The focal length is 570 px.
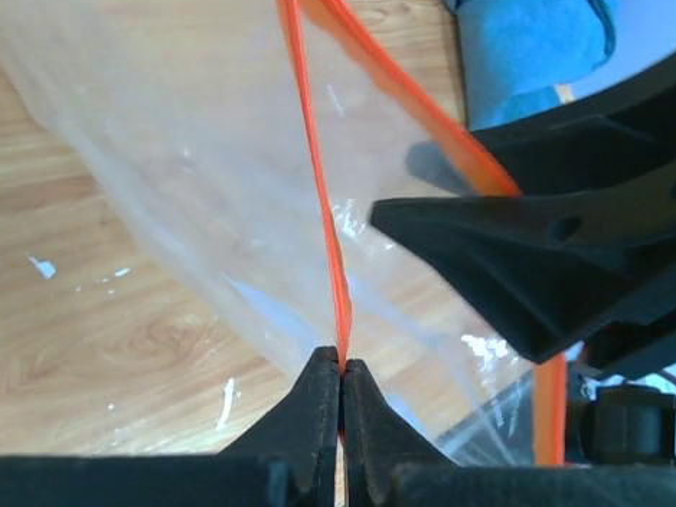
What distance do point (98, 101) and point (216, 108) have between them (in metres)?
0.078

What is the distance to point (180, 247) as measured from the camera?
1.180 feet

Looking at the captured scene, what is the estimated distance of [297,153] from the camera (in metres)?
0.424

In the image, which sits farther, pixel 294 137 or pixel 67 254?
pixel 294 137

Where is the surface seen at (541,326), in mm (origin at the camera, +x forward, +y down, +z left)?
(186, 24, -68)

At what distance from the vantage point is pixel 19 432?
0.289 metres

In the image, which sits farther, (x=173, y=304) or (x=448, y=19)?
(x=448, y=19)

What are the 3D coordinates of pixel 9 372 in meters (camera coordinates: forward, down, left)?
(0.291, 0.062, 0.173)

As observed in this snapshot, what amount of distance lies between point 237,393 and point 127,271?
10.6cm

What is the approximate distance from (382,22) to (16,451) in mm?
426

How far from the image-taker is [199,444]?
0.347 metres

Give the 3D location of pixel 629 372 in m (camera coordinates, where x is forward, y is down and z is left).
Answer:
(0.172, 0.037, -0.091)

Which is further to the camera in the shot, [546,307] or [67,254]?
[67,254]

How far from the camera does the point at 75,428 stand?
306mm

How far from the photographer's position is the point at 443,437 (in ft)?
1.562

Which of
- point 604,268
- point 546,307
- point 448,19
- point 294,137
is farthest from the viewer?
point 448,19

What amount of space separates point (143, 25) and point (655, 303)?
342mm

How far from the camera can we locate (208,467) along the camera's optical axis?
0.034 meters

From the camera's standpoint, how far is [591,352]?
184 mm

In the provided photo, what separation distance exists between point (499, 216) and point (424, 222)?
28mm

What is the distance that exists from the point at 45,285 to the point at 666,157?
298 millimetres

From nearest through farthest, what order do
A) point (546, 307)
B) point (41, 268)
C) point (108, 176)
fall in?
1. point (546, 307)
2. point (41, 268)
3. point (108, 176)

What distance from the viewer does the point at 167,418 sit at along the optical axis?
1.108 ft
